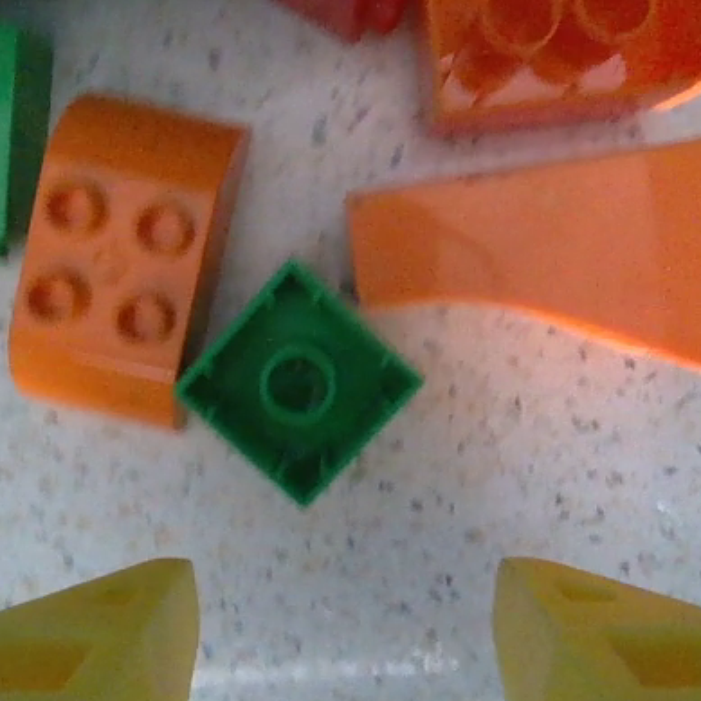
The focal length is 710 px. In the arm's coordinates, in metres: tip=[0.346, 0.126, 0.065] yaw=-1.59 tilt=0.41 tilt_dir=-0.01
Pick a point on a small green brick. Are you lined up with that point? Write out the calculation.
Small green brick: at (298, 381)
Going straight down, the gripper lands at: (344, 486)
Gap right in the image ≈ -0.007 m
Gap up in the image ≈ 0.025 m
Image right, in the arm's axes = (cos(yaw), sin(yaw)) = (cos(-1.59), sin(-1.59)) = (-0.019, -1.000)
Image up, in the arm's axes = (-sin(yaw), cos(yaw)) = (1.000, -0.019)
Move = gap right × image right + gap up × image up = -0.007 × (-0.019, -1.000) + 0.025 × (1.000, -0.019) = (0.025, 0.007) m
Goal = tip + move = (0.346, 0.126) + (0.025, 0.007) = (0.371, 0.133) m
Distance to move = √(0.025² + 0.007²) = 0.026 m
Lined up (within 0.02 m)? 0.026 ≥ 0.02, so no
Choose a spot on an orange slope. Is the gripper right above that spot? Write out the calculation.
Orange slope: at (566, 262)
Going straight down, the gripper lands at: (344, 486)
Gap right in the image ≈ 0.035 m
Gap up in the image ≈ 0.045 m
Image right, in the arm's axes = (cos(yaw), sin(yaw)) = (cos(-1.59), sin(-1.59)) = (-0.019, -1.000)
Image up, in the arm's axes = (-sin(yaw), cos(yaw)) = (1.000, -0.019)
Move = gap right × image right + gap up × image up = 0.035 × (-0.019, -1.000) + 0.045 × (1.000, -0.019) = (0.044, -0.036) m
Goal = tip + move = (0.346, 0.126) + (0.044, -0.036) = (0.390, 0.090) m
Distance to move = √(0.044² + (-0.036)²) = 0.057 m
Lined up (within 0.02 m)? 0.057 ≥ 0.02, so no
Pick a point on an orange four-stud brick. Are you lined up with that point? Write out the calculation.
Orange four-stud brick: at (125, 285)
Going straight down, the gripper lands at: (344, 486)
Gap right in the image ≈ -0.038 m
Gap up in the image ≈ 0.042 m
Image right, in the arm's axes = (cos(yaw), sin(yaw)) = (cos(-1.59), sin(-1.59)) = (-0.019, -1.000)
Image up, in the arm's axes = (-sin(yaw), cos(yaw)) = (1.000, -0.019)
Move = gap right × image right + gap up × image up = -0.038 × (-0.019, -1.000) + 0.042 × (1.000, -0.019) = (0.043, 0.037) m
Goal = tip + move = (0.346, 0.126) + (0.043, 0.037) = (0.389, 0.163) m
Distance to move = √(0.043² + 0.037²) = 0.057 m
Lined up (within 0.02 m)? 0.057 ≥ 0.02, so no
